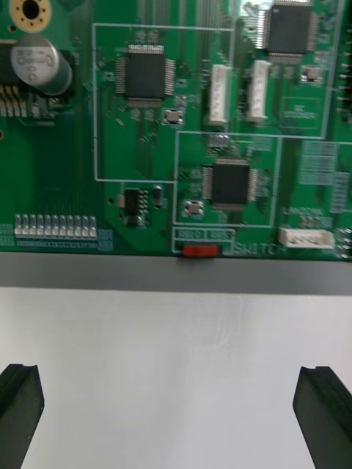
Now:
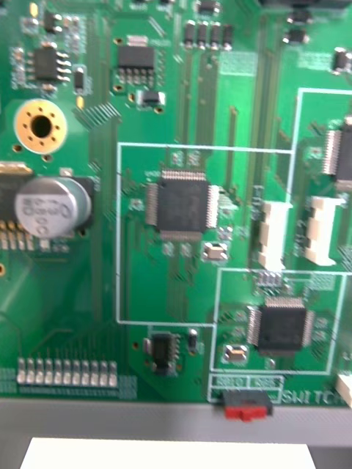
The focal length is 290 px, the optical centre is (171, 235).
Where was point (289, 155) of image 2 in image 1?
[230, 33]
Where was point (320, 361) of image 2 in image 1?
[263, 216]
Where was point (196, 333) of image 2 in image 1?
[160, 188]
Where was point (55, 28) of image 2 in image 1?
out of view
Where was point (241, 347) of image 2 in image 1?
[198, 202]
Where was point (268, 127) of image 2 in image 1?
[212, 8]
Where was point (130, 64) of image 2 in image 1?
out of view
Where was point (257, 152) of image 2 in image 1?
[204, 30]
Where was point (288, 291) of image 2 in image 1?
[234, 151]
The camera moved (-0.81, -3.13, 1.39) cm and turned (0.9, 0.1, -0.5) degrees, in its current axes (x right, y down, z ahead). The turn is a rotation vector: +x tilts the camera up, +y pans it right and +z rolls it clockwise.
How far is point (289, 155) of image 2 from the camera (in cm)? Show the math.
In image 1: (230, 33)
Lens distortion: too large to triangulate
Estimated depth: about 5.4 cm
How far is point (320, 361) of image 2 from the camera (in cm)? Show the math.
In image 1: (263, 216)
Lens distortion: small
Without the rotation = (263, 216) rotated by (-0.9, -0.1, 0.5) degrees = (263, 221)
Parallax in y = 221 - 361 = -140 px
Pixels from centre = 221 - 235 = -14 px
Depth = (focal length * move down - pixels from centre * move ahead) / parallax = (290 * (-3.13) - (-14) * 1.39) / (-140) = (-907.7 - (-19.46)) / (-140) = -888.24 / (-140) = 6.3 cm
